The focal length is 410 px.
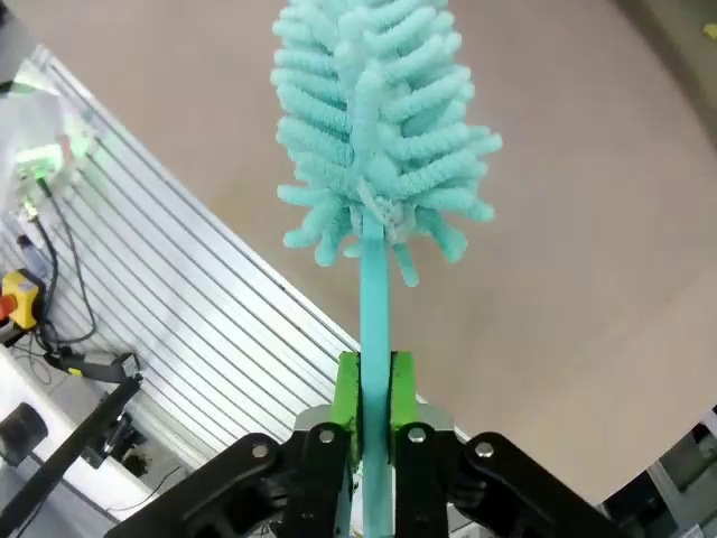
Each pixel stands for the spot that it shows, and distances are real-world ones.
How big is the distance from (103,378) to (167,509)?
645 millimetres

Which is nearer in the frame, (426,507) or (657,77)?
(426,507)

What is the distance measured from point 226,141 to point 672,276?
460mm

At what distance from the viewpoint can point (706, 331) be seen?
34.4cm

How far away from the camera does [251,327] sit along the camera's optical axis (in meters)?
0.55

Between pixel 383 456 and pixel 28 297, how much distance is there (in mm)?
712

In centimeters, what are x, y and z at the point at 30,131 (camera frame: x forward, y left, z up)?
(41.5, 47.0, 20.8)

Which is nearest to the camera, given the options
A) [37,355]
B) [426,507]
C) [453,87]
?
[426,507]

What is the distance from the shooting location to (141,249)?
53.3cm

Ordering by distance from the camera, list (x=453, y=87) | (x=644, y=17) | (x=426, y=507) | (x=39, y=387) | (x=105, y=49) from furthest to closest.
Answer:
(x=39, y=387) > (x=105, y=49) > (x=644, y=17) > (x=453, y=87) > (x=426, y=507)

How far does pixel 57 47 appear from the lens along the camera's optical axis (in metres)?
0.31

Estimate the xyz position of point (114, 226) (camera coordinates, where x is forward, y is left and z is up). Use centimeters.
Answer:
(52.6, 36.4, 7.4)

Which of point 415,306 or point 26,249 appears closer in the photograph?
point 415,306

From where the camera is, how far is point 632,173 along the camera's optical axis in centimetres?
30.6

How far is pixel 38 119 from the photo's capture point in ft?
1.40

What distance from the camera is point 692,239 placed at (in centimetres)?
31.6

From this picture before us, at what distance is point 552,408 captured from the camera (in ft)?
1.28

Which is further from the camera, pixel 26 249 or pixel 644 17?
pixel 26 249

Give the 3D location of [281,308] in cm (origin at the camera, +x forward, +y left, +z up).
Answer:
(53.9, 10.4, -4.4)

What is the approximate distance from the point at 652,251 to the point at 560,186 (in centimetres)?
12.6

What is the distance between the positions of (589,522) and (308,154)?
0.12 m

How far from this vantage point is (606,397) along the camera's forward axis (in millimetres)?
382

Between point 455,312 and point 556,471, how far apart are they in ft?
0.87
